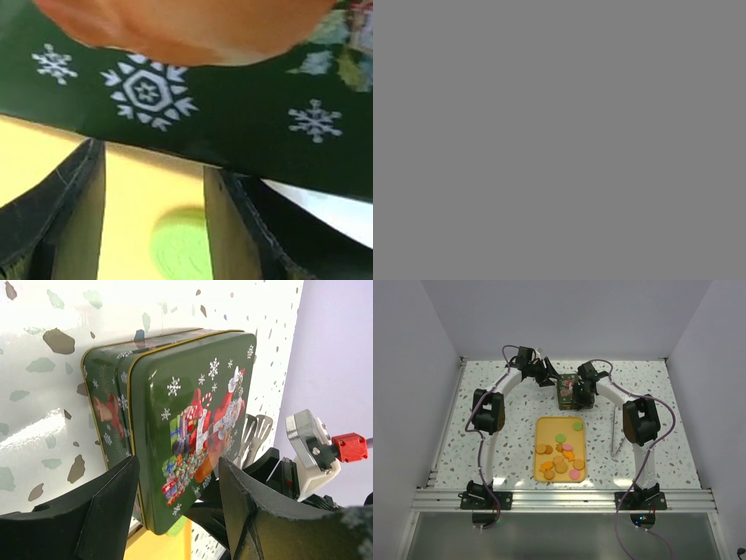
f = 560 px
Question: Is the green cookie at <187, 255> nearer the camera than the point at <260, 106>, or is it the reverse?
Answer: The point at <260, 106>.

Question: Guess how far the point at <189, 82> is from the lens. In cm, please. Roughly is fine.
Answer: 10 cm.

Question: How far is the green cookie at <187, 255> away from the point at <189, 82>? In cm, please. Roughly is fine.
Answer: 13 cm.

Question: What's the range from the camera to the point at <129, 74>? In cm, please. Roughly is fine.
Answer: 10 cm.

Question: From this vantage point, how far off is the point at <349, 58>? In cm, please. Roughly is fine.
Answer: 9 cm.

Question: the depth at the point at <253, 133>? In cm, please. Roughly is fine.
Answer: 11 cm.

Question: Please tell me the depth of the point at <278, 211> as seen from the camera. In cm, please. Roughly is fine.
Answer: 10 cm.

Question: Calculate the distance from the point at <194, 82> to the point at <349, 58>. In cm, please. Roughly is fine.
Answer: 3 cm.

